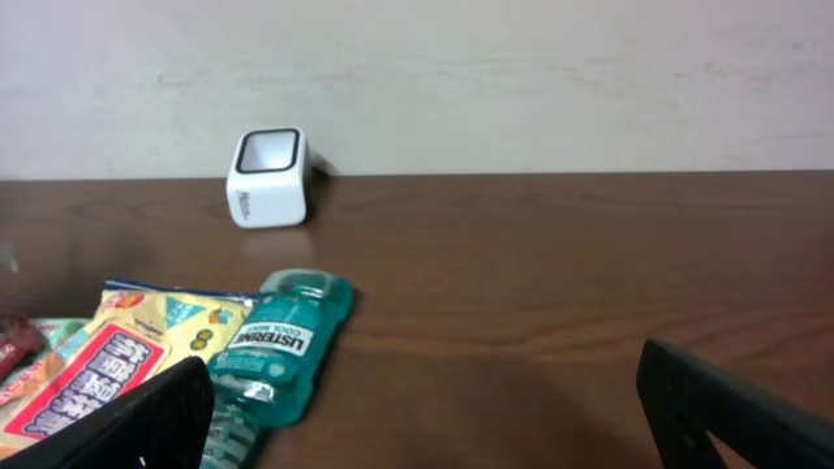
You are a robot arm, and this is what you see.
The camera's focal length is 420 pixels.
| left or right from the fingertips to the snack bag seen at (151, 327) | Left. |
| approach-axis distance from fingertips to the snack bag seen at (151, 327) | 0.18 metres. |
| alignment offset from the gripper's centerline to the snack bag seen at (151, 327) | 0.19 metres left, 0.12 metres down. |
